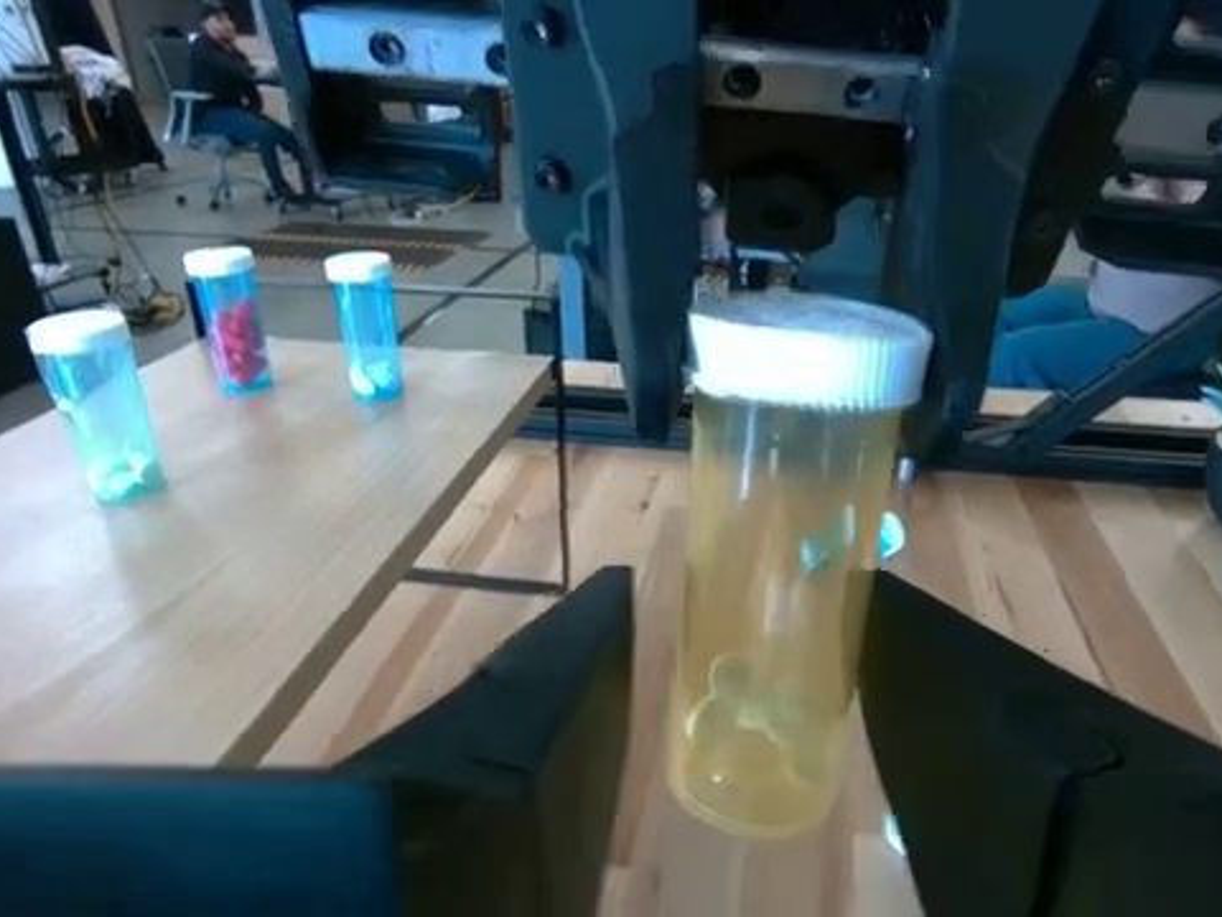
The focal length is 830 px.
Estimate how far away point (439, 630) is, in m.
0.45
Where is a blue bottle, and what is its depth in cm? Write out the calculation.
Pixel: (80, 342)
Opposite edges: (72, 311), (119, 501)
Size in pixels = √((119 - 72)² + (501 - 311)²) = 196 px
True size ≈ 6.6 cm
Depth = focal length × true size / size in pixels = 830 × 6.6 / 196 = 27.9 cm
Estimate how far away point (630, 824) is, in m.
0.34
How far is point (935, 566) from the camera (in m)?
0.52
